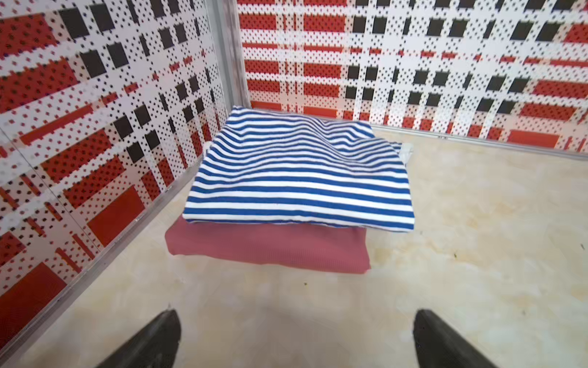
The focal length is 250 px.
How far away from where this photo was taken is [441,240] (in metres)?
0.250

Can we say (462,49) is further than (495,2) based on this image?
Yes

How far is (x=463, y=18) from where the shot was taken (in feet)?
1.146

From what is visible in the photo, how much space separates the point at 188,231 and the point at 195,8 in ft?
1.071

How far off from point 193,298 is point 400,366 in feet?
0.551

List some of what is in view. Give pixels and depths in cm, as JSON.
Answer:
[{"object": "pale tabletop", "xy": [470, 271], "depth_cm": 22.4}]

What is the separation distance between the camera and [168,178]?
37.4 centimetres

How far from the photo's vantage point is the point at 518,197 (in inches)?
11.55

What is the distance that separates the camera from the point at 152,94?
1.057ft

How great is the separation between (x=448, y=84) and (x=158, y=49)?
1.433 ft

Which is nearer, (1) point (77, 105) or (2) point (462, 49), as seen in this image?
(1) point (77, 105)

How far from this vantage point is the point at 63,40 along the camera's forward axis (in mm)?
222

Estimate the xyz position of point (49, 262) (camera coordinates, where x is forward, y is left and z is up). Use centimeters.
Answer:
(24.1, 24.3, -7.3)

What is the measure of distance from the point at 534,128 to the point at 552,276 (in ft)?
0.953

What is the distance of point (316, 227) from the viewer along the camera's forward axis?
22.0cm

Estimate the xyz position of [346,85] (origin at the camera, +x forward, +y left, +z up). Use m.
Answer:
(0.448, -0.095, 0.167)

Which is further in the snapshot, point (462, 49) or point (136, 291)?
point (462, 49)

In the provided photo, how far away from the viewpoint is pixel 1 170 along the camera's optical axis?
198 millimetres
